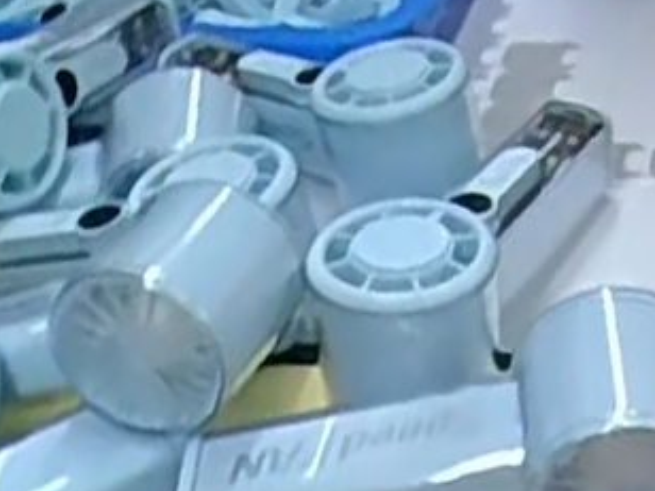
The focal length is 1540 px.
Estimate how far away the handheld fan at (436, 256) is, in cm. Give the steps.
Edges: (319, 335), (611, 174)
True size ≈ 11.4 cm
Size in pixels = √((611 − 319)² + (335 − 174)²) = 333 px
Depth = focal length × true size / size in pixels = 1540 × 11.4 / 333 = 52.7 cm
